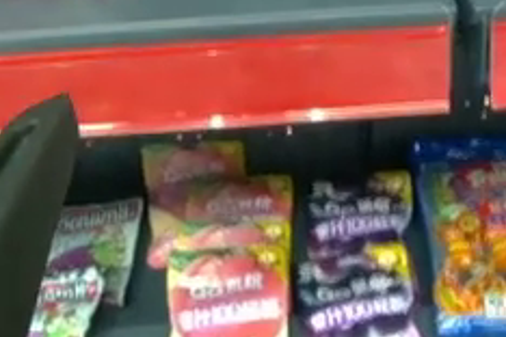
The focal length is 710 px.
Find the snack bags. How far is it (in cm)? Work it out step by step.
Location: (336, 292)
Edges: (297, 297), (414, 286)
Size in the image = sqrt((414 - 297)**2 + (297 - 286)**2) = 118 px
Actual size ~ 10.9 cm
Depth = focal length * actual size / size in the image = 710 * 10.9 / 118 = 65.6 cm
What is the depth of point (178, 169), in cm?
76.7
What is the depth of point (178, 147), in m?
0.768
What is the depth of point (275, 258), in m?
0.667
